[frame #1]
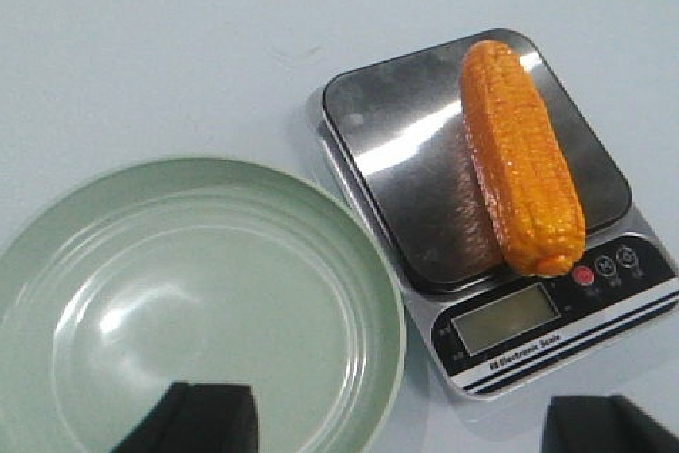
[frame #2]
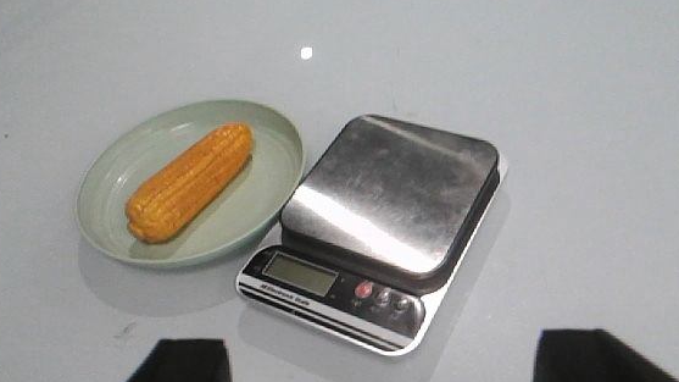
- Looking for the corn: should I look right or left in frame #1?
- Right.
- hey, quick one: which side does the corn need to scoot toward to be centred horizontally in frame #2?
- Right.
